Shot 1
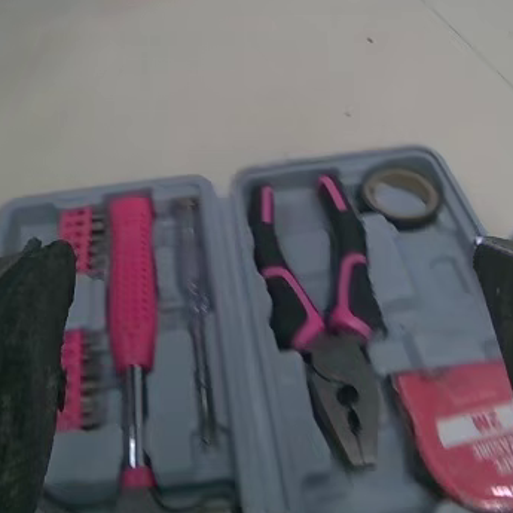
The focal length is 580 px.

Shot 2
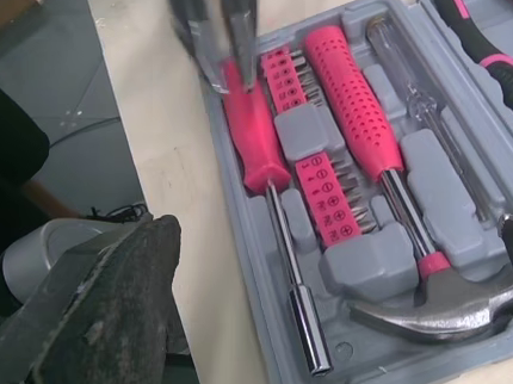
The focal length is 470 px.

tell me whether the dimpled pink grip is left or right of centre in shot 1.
left

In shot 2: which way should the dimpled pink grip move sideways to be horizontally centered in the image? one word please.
left

